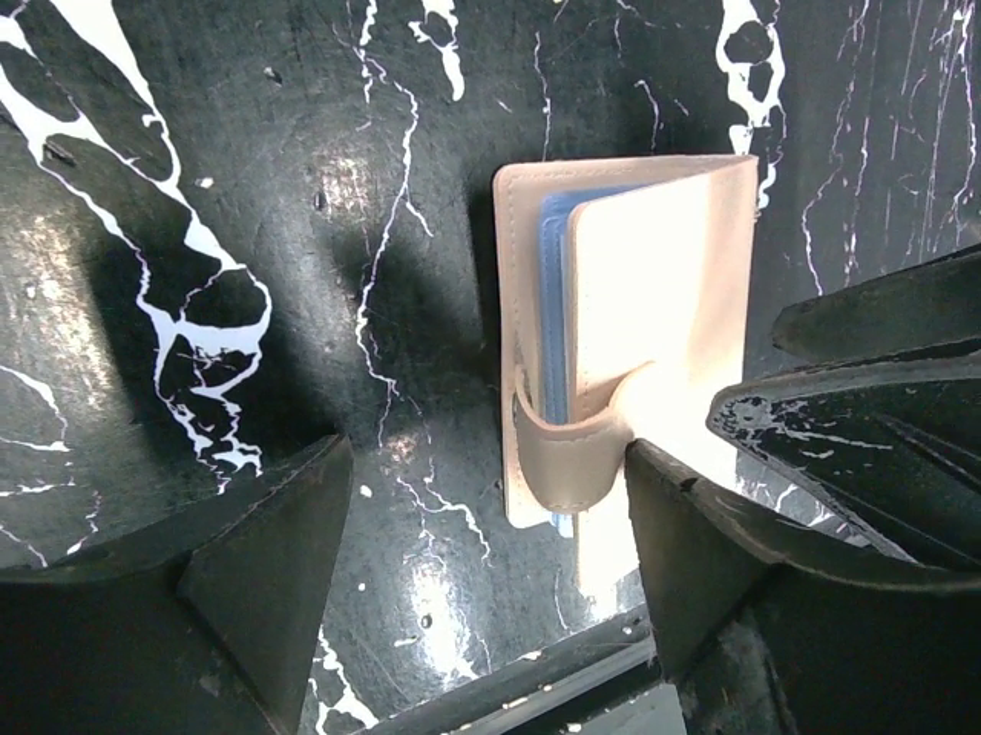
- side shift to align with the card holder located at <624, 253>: Right by 30 mm
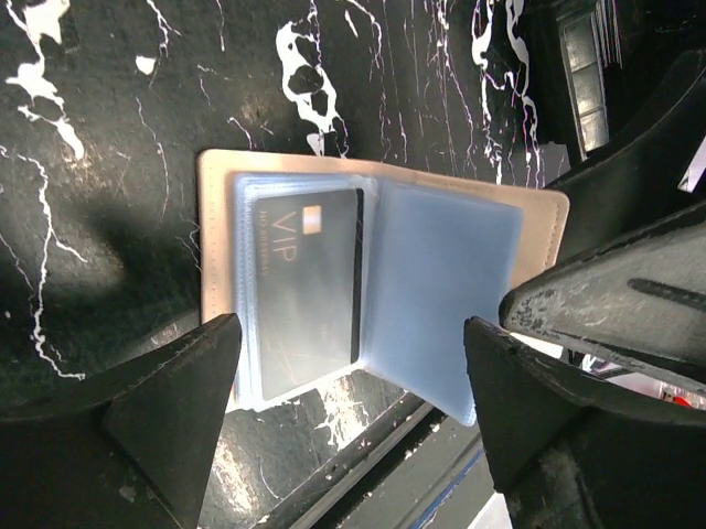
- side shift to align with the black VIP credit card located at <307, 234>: Left by 18 mm
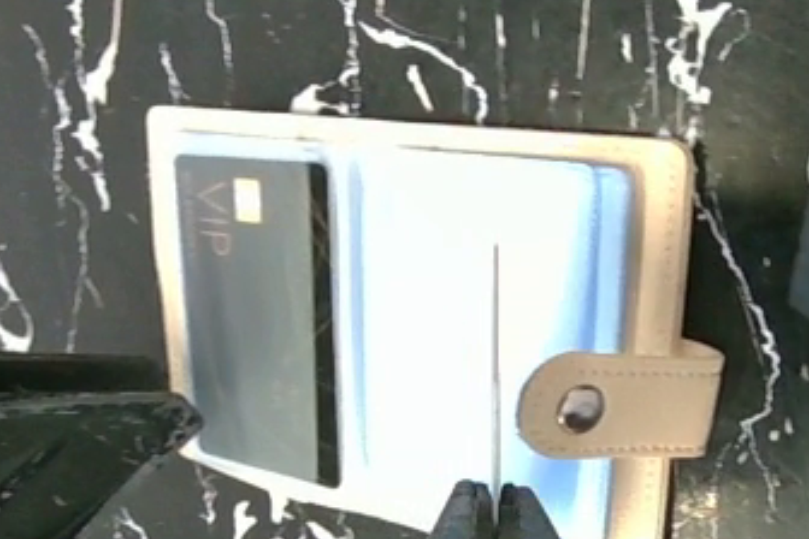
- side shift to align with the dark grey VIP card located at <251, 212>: Left by 65 mm
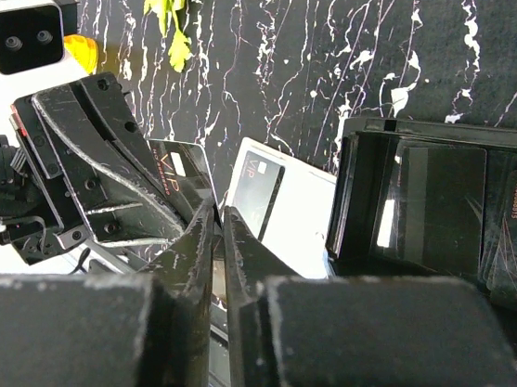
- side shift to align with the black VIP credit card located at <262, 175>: Right by 43 mm
